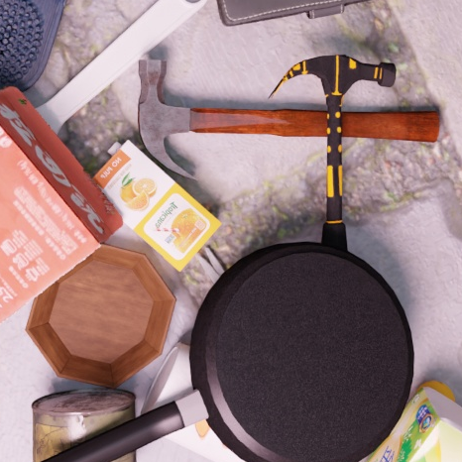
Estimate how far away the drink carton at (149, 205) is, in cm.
84.6
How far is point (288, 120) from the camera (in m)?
0.871
